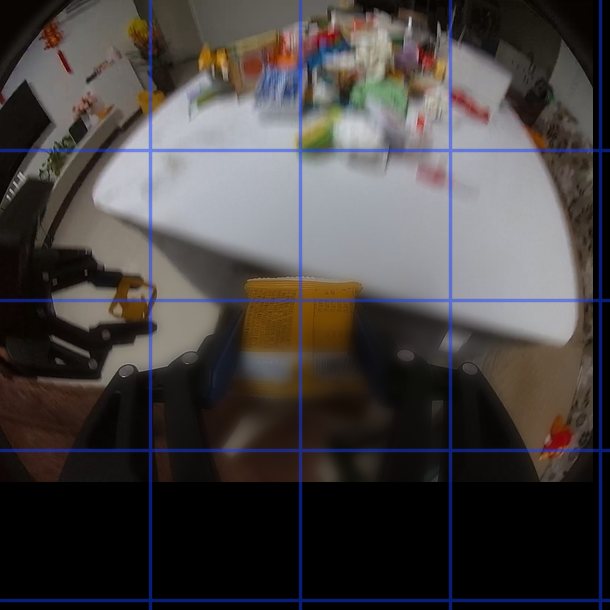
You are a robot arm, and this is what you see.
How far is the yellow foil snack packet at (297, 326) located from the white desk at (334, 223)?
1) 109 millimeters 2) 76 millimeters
1
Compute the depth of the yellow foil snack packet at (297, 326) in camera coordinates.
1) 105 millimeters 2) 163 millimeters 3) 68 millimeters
1
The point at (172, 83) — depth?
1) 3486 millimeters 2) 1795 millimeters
2
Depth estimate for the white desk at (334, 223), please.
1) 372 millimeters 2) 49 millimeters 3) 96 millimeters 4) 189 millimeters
4
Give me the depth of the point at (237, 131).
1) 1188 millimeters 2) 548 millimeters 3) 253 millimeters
3
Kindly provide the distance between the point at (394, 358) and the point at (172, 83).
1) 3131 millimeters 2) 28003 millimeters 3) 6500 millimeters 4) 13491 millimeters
1
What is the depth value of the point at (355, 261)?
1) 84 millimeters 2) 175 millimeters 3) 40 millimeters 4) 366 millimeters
2
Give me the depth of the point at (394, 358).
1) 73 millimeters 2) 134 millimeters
1
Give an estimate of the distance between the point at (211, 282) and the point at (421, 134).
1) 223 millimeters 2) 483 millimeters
2
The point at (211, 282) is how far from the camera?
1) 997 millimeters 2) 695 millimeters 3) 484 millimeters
3
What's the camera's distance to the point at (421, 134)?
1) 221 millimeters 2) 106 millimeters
1
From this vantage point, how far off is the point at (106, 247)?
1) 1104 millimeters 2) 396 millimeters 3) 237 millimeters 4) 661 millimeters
1
